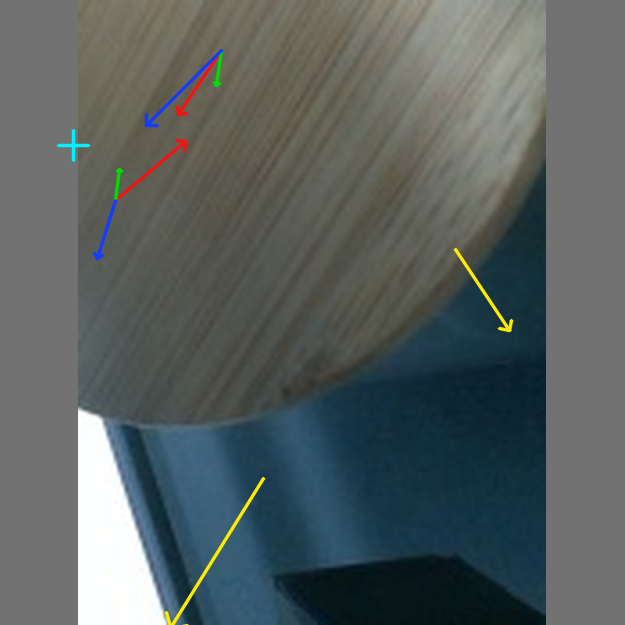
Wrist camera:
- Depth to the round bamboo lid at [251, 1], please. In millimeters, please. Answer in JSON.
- {"answer_mm": 58}
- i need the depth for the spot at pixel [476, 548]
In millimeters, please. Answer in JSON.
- {"answer_mm": 181}
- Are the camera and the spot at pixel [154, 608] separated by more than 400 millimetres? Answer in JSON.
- {"answer": false}
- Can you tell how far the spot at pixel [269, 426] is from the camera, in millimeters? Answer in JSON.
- {"answer_mm": 208}
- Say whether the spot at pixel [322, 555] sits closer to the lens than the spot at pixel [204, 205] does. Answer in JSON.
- {"answer": false}
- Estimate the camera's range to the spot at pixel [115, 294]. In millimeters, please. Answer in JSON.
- {"answer_mm": 65}
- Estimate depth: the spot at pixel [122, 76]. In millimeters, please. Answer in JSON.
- {"answer_mm": 64}
